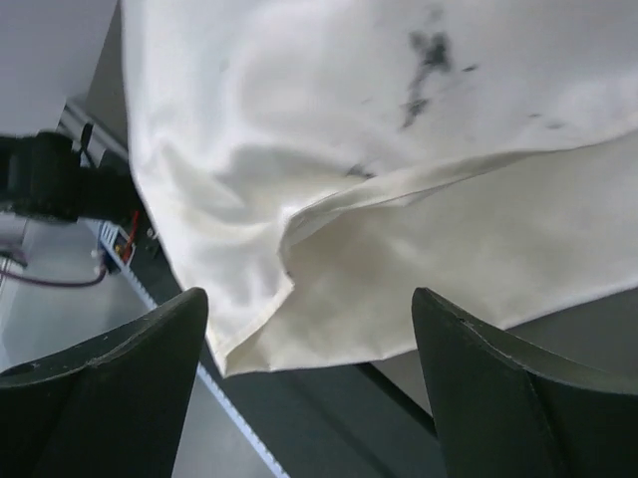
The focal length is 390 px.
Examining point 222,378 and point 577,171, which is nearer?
point 577,171

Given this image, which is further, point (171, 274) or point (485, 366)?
point (171, 274)

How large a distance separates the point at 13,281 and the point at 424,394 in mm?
815

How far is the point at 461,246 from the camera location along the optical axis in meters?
0.254

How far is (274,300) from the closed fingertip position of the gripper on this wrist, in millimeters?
74

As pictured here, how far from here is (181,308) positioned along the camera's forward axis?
11.8 cm

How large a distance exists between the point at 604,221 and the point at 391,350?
15.2 cm

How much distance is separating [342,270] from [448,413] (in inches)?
7.81

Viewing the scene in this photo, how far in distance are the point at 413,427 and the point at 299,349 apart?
3.69 inches

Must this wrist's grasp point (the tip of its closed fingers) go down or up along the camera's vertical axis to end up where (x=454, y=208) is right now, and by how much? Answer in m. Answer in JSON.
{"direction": "up", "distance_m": 0.043}

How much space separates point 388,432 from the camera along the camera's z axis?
27.1 centimetres

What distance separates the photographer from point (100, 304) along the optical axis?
53.5cm

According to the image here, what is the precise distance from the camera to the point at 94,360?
7.8 cm

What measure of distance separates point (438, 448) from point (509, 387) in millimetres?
208

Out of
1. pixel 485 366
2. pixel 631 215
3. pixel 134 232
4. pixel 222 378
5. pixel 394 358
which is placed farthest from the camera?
pixel 134 232

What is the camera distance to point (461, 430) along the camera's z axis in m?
0.101

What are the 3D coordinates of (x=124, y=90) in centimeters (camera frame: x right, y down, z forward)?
(-27.3, -21.4, 54.2)

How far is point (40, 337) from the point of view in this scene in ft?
2.122

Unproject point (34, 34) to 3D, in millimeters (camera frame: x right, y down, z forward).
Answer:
(-439, -321, 596)

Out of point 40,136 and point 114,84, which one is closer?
point 40,136

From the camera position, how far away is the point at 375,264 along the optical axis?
0.290m

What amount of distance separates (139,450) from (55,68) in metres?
0.748

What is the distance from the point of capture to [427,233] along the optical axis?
26.9 cm

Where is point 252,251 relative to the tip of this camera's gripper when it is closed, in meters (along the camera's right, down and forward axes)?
(-0.032, -0.015, 0.059)

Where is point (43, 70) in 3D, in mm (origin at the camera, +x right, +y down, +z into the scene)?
(-446, -279, 624)

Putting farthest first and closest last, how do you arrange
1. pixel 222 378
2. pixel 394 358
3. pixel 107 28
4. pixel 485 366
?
pixel 107 28 > pixel 222 378 > pixel 394 358 > pixel 485 366

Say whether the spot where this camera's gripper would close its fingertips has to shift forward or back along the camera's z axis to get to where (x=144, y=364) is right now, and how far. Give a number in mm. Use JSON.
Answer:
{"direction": "back", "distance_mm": 57}
